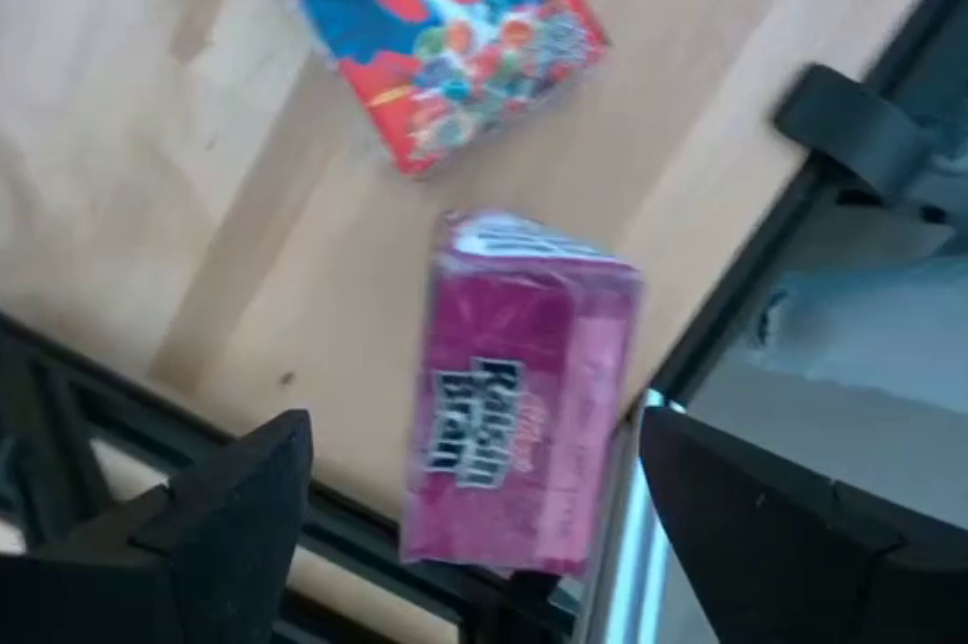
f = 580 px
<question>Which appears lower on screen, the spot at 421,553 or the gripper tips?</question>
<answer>the spot at 421,553</answer>
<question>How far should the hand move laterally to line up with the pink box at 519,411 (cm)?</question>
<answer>right: 1.0 cm</answer>
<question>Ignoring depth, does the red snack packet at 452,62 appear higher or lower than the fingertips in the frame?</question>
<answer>higher</answer>
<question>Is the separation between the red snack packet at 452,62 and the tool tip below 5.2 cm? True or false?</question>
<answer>false</answer>
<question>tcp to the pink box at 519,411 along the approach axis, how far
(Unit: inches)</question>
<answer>approximately 0.4 in</answer>
